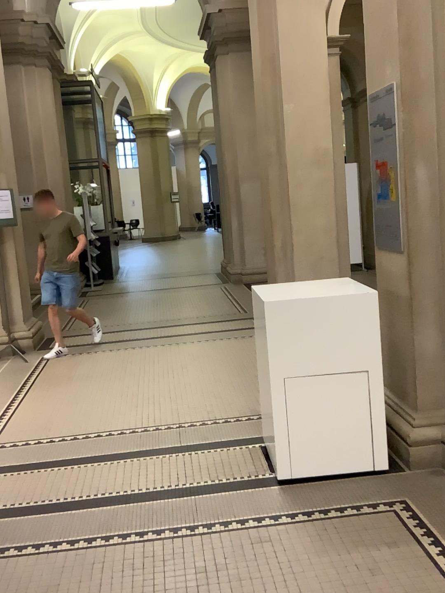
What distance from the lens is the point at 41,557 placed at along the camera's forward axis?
300 centimetres

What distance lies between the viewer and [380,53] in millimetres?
3689

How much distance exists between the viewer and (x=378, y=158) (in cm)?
391

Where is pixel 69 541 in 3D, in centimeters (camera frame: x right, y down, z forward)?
(-71, 114, 311)

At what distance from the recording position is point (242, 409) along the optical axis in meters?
4.81

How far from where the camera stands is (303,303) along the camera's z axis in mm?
3451

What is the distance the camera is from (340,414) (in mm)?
3547

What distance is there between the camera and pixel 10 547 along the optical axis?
310 centimetres

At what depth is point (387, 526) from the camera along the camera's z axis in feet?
9.97

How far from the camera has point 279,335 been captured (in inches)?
135

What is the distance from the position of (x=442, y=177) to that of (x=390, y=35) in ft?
2.82

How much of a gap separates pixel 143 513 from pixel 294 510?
0.75m

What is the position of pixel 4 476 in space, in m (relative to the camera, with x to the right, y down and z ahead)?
(-1.28, 1.06, 3.90)

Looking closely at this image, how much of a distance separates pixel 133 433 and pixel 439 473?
6.47 ft

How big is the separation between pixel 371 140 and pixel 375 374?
4.65 ft

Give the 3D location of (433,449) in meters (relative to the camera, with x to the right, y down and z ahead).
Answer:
(1.13, 0.82, 3.59)
